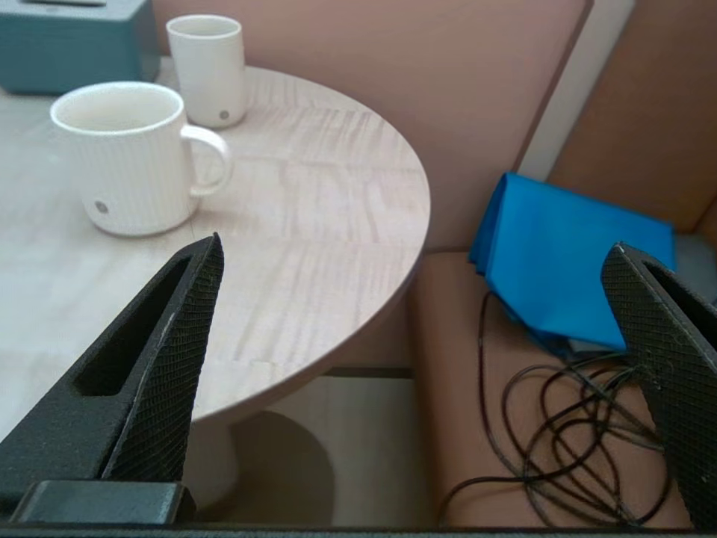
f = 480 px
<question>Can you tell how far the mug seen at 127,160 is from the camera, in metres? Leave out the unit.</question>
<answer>0.347</answer>
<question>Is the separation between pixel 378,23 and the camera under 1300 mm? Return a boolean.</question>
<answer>True</answer>
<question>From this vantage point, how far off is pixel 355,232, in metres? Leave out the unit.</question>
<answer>0.415</answer>
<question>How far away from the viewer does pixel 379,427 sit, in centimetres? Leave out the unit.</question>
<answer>103.1</answer>
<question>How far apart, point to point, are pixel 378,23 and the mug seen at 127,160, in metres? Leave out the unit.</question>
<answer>0.460</answer>
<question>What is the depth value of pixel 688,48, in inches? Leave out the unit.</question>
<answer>22.9</answer>
